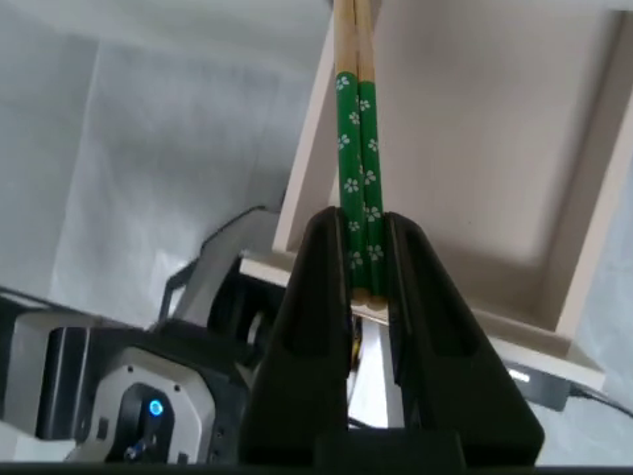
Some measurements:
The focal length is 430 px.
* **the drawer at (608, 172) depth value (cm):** 45
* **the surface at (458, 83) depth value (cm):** 61
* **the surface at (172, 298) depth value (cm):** 97
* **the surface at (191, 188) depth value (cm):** 115
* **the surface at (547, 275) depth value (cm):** 55
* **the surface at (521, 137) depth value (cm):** 58
